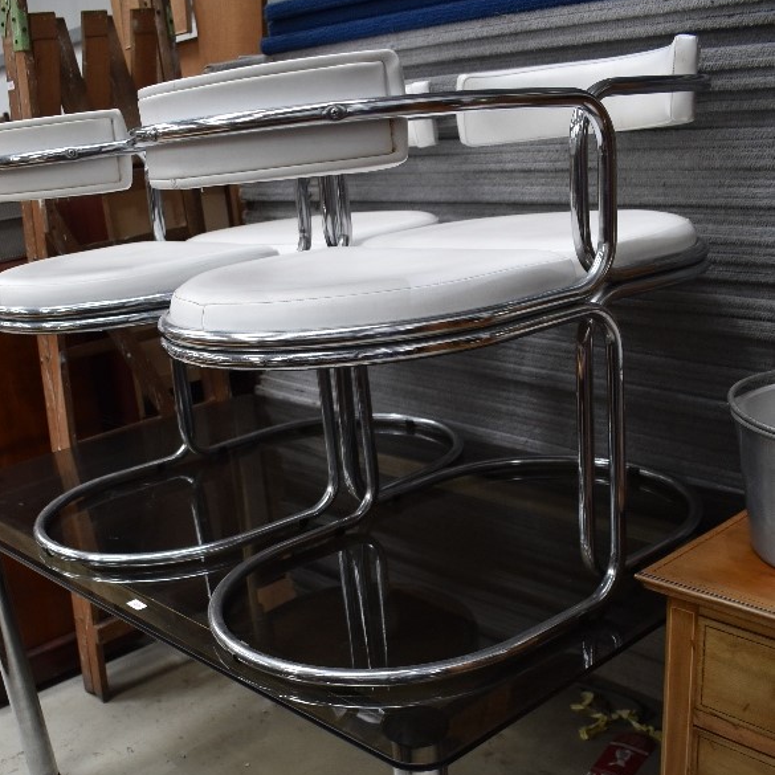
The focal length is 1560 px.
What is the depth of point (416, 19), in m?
2.013
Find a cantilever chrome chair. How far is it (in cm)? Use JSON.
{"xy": [459, 313], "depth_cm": 136.0}
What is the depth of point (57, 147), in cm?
180.2
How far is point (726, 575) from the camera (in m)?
1.357
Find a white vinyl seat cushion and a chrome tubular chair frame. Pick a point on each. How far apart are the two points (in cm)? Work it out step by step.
White vinyl seat cushion: pixel (363, 288), depth: about 135.7 cm
Chrome tubular chair frame: pixel (473, 335), depth: about 136.7 cm
Gap in the image plane: about 10.4 cm
Depth gap = 136.7 - 135.7 = 1.0 cm
Total distance = sqrt(gap in the image plane^2 + depth gap^2) = sqrt(10.4^2 + 1.0^2) = 10.4 cm
